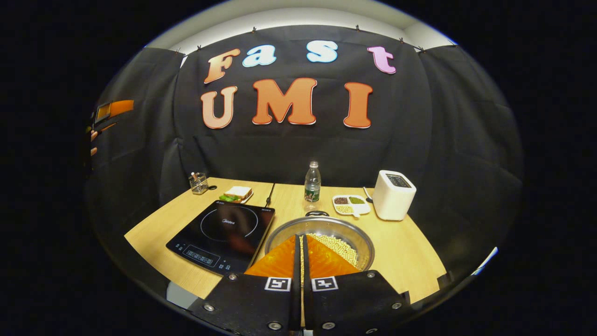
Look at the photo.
How far into the scene is the spot at x=318, y=201, counting from the camera, in inches? No need to be exact. Reply in plain English.
22 in, roughly.

Between the spot at x=189, y=242 and the spot at x=274, y=193, how far is it, in inches? No need to be exact. Reply in plain English.
Roughly 19 in in a straight line.

How far off is the spot at x=274, y=193 from whoever took this picture, in inches? No need to be exact. Reply in plain English.
About 28 in.

Let me know the depth of the spot at x=189, y=242. Use inches. No need to be exact. Reply in plain English.
11 in from the camera.

Which is nearer to the camera, would you say: the spot at x=279, y=266 or the spot at x=311, y=221? Reply in plain English.
The spot at x=279, y=266 sits closer.

40 in — is the spot at x=378, y=225 closer than that to the camera?
Yep.

how far away is the spot at x=326, y=94 from the camera in this shot
Use inches. No need to be exact. Reply in plain English.
About 27 in from the camera.

